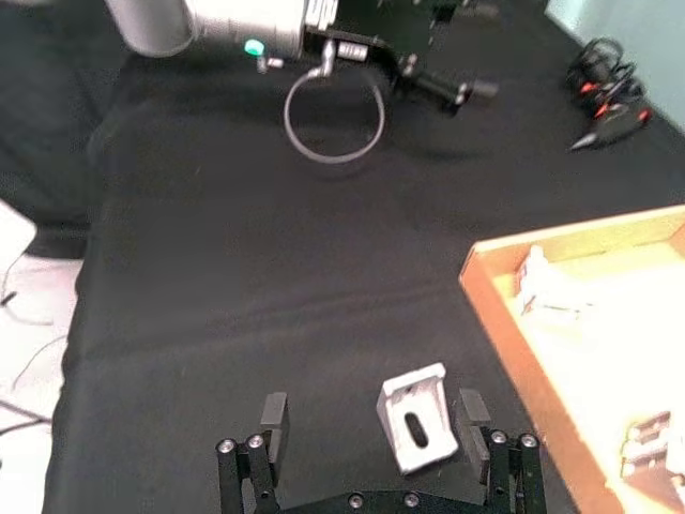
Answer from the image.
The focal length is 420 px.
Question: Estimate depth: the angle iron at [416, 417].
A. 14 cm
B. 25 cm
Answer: B

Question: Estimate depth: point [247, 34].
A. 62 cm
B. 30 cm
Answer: B

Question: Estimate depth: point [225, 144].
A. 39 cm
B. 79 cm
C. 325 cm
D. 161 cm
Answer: A

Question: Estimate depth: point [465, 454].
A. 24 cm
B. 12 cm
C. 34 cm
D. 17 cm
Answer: A

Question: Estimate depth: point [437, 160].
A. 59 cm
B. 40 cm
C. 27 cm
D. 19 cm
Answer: B

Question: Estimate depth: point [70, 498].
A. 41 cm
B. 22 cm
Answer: B

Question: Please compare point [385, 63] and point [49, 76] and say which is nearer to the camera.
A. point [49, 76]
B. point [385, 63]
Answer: B

